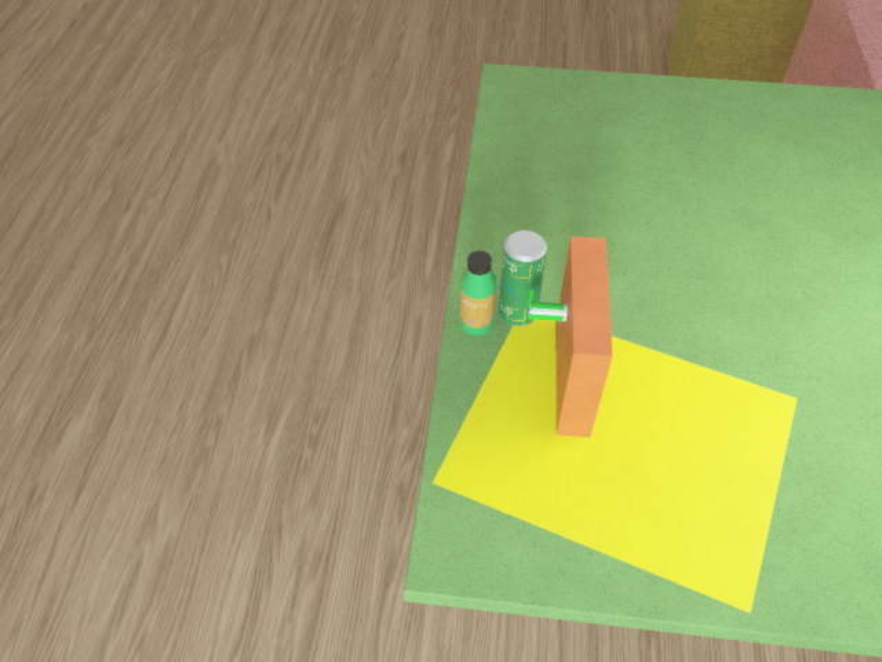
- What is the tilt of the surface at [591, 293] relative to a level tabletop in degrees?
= 0
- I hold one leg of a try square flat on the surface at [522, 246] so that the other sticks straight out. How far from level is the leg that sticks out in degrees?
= 90
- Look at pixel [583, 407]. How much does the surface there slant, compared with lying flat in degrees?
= 90
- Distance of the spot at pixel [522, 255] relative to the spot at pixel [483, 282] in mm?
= 60
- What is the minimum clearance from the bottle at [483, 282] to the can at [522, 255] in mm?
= 10
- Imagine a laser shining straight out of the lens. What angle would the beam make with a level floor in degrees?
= 52
